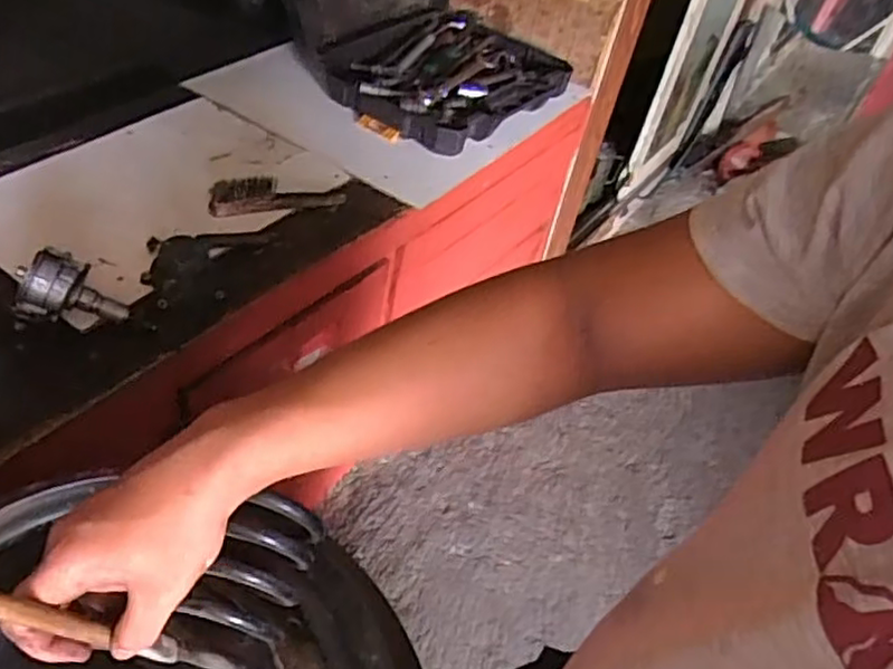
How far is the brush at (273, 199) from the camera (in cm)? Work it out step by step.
Edge pixels: (208, 199), (345, 189)
Actual span parallel to the image plane ≈ 21.1 cm
Apparent span = √((345 - 208)² + (199 - 189)²) = 137 px
Focal length ≈ 720 px
Depth = focal length × actual span / apparent span = 720 × 21.1 / 137 = 110.9 cm
